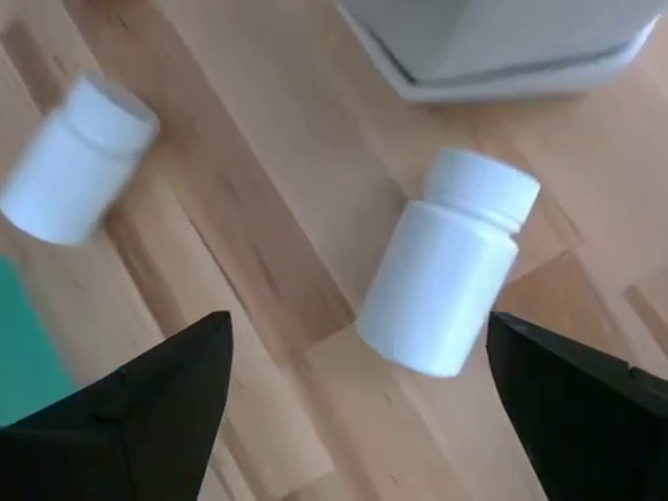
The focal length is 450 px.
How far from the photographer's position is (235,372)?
8.08 inches

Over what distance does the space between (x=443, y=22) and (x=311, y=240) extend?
10.4cm

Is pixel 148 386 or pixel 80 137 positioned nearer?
pixel 148 386

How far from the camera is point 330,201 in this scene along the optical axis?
0.19 meters

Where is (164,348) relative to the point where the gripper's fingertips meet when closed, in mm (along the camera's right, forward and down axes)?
(-40, -26, 0)

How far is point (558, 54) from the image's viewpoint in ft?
0.47

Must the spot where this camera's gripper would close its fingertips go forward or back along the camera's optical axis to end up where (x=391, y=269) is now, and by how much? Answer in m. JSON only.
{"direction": "forward", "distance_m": 0.043}

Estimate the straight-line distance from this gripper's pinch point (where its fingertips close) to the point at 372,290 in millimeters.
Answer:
50

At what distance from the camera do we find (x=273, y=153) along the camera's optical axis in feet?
0.64

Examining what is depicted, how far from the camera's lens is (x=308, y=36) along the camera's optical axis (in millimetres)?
189

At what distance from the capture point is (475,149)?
0.17 meters

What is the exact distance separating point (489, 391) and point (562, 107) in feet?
0.36

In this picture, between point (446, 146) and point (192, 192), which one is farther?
point (192, 192)

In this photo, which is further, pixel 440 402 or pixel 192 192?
pixel 192 192

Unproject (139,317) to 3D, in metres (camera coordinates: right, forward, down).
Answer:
(-0.096, 0.219, 0.033)

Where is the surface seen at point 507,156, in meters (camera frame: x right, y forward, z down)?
(0.065, 0.169, -0.035)

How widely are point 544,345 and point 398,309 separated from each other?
6.5 centimetres

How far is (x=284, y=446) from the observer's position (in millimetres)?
200

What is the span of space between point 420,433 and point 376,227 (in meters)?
0.09

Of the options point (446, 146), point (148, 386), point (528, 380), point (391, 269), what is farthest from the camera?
point (446, 146)

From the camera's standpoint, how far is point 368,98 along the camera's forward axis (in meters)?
0.18

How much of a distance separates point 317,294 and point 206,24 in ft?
0.43

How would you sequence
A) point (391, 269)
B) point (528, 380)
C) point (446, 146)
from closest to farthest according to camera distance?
point (528, 380) < point (391, 269) < point (446, 146)

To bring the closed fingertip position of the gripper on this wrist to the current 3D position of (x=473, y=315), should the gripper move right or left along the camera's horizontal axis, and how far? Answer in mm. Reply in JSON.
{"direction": "right", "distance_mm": 37}

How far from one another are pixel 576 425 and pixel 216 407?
0.221 feet

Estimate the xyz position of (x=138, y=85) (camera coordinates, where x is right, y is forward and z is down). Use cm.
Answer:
(-9.4, 21.4, -8.0)

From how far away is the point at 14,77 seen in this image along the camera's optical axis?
236 millimetres
